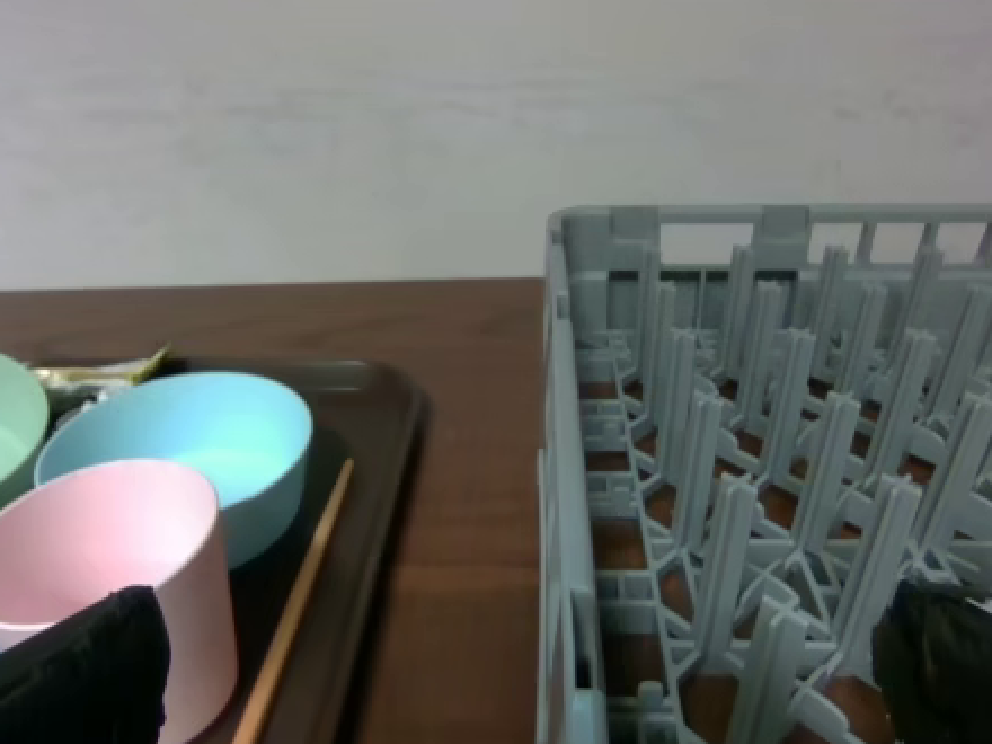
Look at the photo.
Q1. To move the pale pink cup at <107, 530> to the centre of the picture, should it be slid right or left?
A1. Right

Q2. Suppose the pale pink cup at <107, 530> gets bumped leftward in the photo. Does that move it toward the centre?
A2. No

